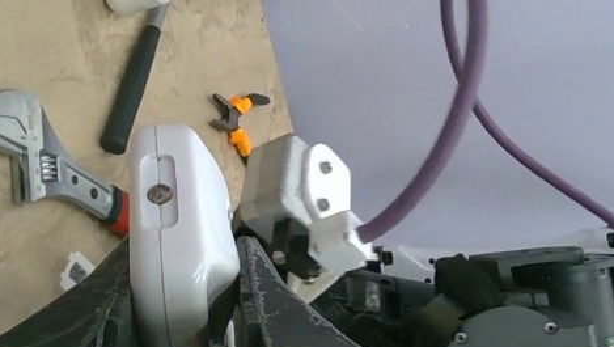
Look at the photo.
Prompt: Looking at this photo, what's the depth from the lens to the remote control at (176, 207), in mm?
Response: 108 mm

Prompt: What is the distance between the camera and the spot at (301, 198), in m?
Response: 0.228 m

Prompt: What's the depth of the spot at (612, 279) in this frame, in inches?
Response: 12.7 in

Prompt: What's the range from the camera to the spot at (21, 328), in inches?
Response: 3.2 in

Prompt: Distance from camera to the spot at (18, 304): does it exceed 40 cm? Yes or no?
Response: no

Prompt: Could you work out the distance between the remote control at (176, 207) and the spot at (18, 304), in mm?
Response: 262 mm

